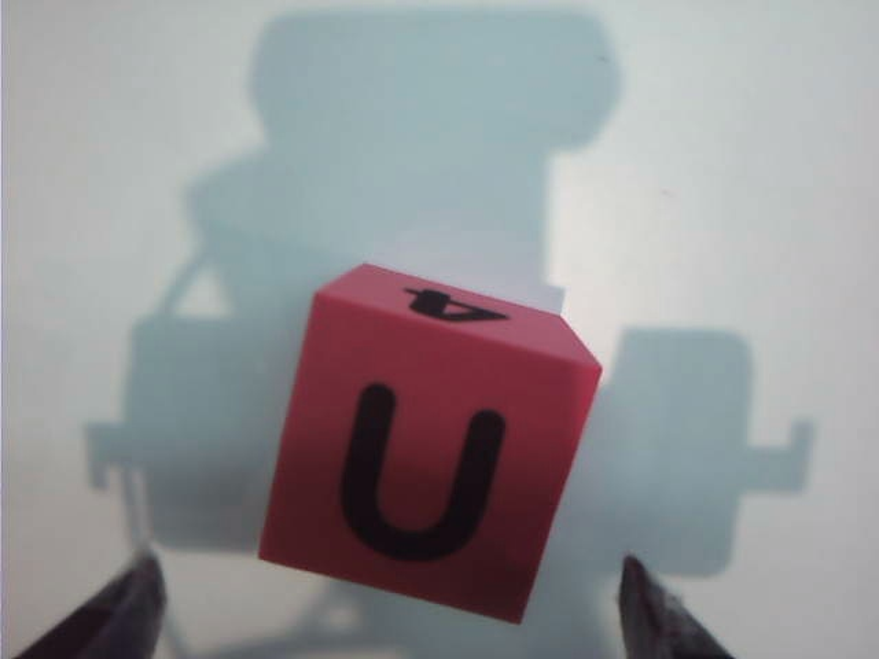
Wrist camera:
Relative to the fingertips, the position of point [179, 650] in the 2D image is lower.
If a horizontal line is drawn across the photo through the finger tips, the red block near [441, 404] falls above it.
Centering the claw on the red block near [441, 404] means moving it 0.007 m to the right and 0.013 m up.
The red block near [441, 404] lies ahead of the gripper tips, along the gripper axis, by 0.025 m.
